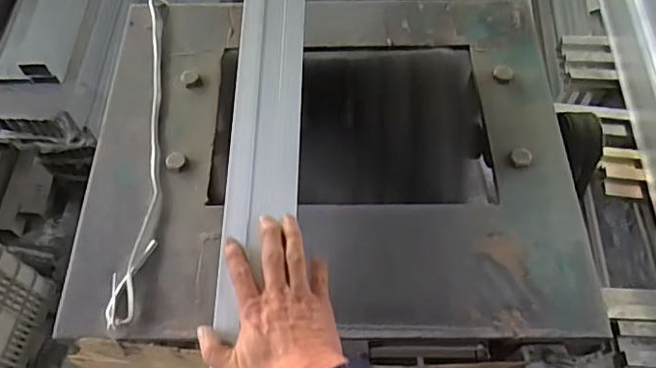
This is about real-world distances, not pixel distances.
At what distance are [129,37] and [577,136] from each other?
2.203ft

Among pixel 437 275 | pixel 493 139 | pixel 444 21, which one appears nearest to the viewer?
pixel 437 275

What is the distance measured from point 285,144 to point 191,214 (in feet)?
0.499

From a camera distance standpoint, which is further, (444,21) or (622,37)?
(622,37)

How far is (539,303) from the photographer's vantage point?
63.4cm

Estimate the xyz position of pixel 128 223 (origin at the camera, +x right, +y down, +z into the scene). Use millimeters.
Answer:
(-250, 50, 691)

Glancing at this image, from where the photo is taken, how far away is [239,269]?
21.75 inches

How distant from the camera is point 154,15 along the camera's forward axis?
0.840m

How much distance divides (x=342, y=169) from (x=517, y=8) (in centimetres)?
42.5

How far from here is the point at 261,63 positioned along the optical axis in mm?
684

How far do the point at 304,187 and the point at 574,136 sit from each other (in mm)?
405

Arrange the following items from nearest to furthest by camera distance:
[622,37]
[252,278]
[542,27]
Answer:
[252,278], [622,37], [542,27]

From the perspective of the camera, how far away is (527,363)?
637mm

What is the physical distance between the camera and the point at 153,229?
67.4cm

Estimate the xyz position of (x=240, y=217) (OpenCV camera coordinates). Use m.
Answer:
(-0.095, 0.036, 0.600)

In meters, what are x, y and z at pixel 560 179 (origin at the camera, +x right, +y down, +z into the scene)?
(0.295, -0.006, 0.718)

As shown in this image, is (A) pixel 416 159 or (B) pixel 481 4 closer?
(A) pixel 416 159

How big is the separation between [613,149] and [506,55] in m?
0.388

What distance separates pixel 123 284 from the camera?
0.633 m

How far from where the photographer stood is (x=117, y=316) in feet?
2.016

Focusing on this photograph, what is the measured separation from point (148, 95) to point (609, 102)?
34.97 inches

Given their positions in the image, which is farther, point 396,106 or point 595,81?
point 595,81

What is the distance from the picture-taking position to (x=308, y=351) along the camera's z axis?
50.2 centimetres
